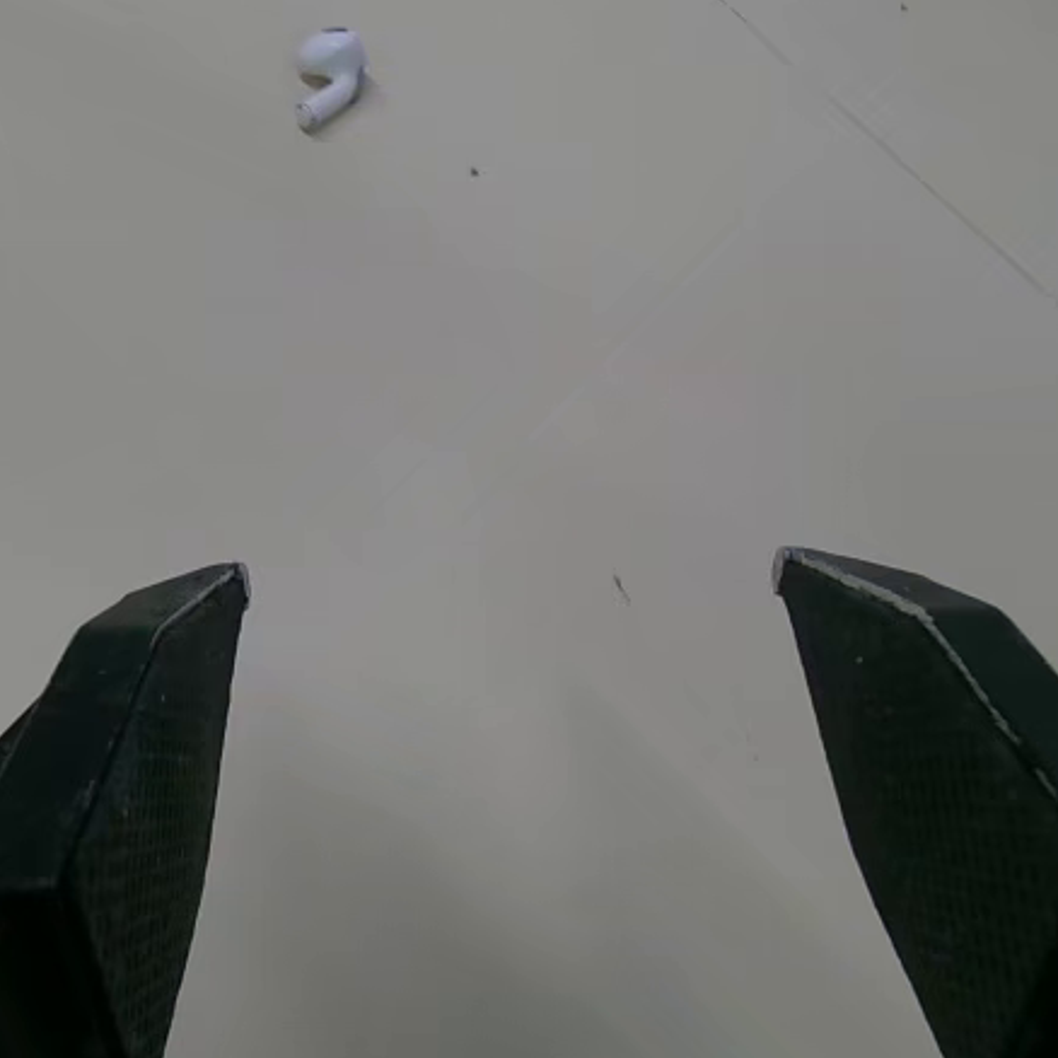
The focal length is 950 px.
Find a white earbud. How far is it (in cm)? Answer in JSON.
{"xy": [332, 54], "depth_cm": 23.2}
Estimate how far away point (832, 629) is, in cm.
9.0
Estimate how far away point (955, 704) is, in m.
0.069
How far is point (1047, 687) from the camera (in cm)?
6.8
